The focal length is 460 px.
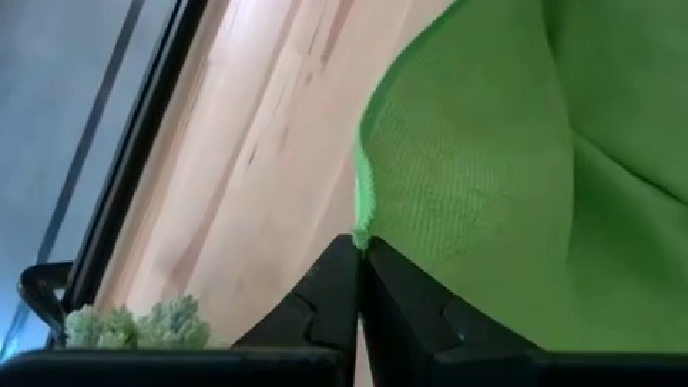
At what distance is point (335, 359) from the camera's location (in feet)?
0.12

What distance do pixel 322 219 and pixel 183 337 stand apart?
118 mm

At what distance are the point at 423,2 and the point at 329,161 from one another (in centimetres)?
12.4

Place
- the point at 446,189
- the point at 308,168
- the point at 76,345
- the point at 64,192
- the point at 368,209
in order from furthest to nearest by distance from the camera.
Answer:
the point at 64,192 > the point at 308,168 > the point at 76,345 > the point at 446,189 > the point at 368,209

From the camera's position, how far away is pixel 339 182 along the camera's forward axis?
1.050ft

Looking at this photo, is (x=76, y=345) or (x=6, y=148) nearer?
(x=76, y=345)

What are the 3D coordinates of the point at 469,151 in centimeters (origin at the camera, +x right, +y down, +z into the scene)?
(4.2, -1.4, 15.8)

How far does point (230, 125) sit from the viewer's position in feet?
1.21

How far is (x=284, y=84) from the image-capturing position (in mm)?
349

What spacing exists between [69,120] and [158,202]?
1.71m

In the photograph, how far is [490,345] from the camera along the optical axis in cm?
6.1

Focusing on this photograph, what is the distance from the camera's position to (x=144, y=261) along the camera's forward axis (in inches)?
15.70

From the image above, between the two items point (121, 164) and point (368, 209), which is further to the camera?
point (121, 164)

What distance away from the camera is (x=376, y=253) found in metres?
0.09

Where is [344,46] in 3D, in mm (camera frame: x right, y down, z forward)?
(0, -106, 328)

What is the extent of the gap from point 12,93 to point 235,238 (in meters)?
2.22

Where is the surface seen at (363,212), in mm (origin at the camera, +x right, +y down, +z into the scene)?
(5, 5, 121)

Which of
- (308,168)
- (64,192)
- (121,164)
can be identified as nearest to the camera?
(308,168)

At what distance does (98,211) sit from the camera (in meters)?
0.41

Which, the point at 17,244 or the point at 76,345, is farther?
the point at 17,244

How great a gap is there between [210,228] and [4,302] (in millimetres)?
2033

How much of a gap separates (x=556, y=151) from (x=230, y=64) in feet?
0.87

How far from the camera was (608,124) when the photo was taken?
0.815 feet
